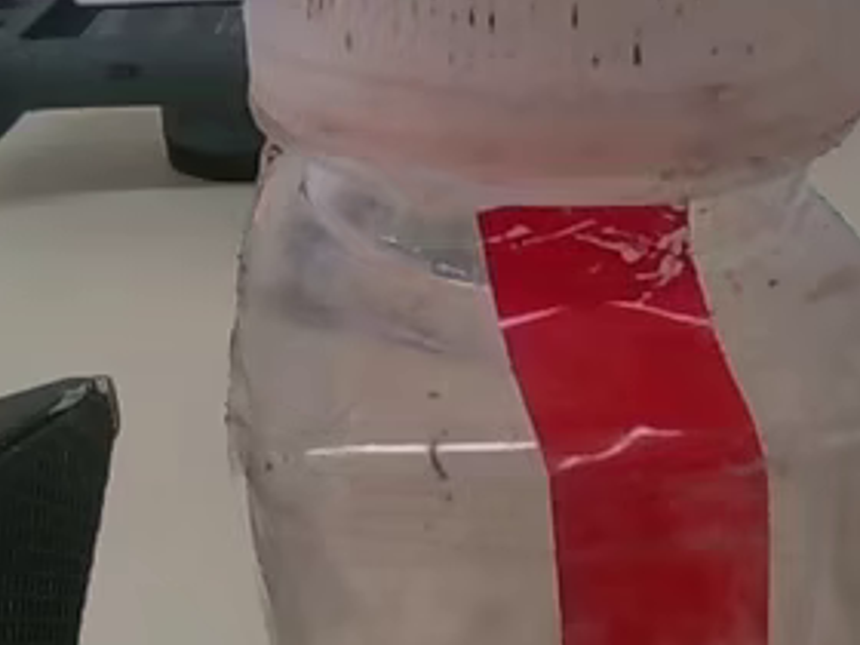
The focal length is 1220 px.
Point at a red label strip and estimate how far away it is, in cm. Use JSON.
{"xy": [646, 428], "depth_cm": 6.8}
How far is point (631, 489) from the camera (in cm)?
6.7
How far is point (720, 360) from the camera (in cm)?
7.2
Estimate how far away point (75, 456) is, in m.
0.092
